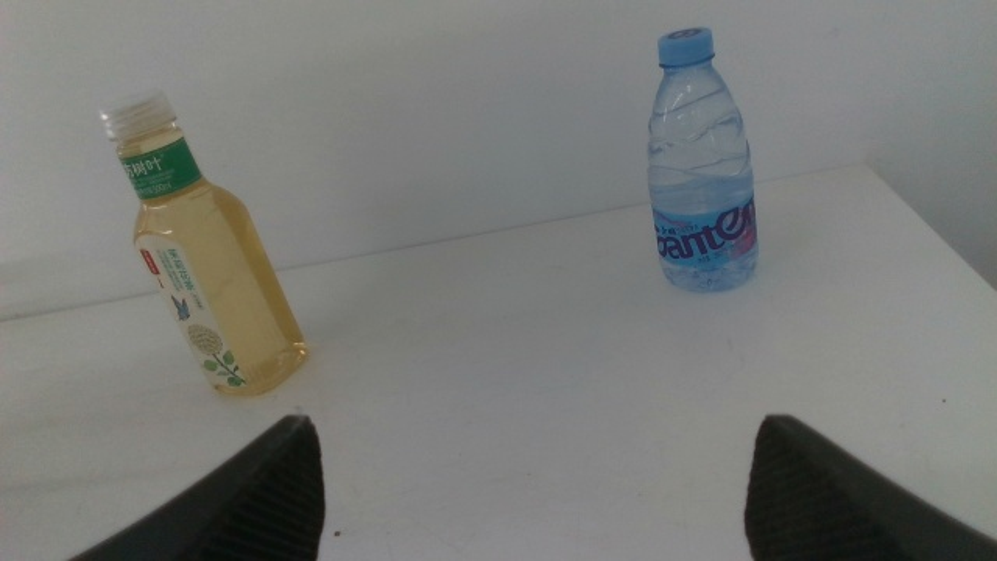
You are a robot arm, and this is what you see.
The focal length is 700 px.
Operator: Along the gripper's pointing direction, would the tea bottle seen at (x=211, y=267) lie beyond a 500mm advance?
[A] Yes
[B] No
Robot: B
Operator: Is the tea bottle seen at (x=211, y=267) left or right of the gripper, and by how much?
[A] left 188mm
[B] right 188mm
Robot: A
